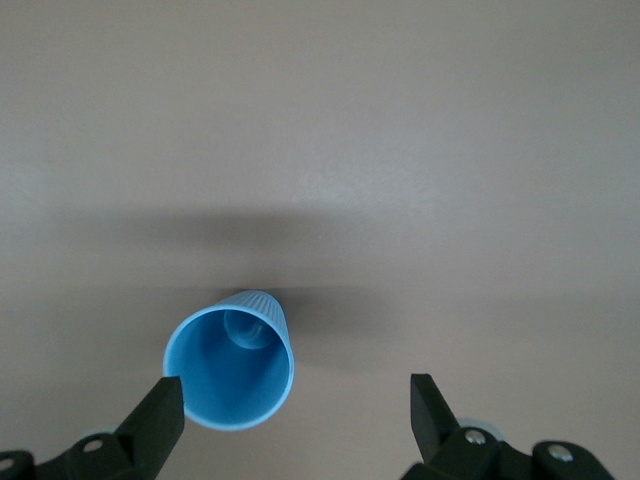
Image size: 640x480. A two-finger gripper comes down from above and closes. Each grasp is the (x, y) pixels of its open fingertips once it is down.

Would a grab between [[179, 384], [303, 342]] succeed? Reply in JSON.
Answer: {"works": true}

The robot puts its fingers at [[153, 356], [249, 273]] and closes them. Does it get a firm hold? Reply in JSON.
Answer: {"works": false, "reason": "slips"}

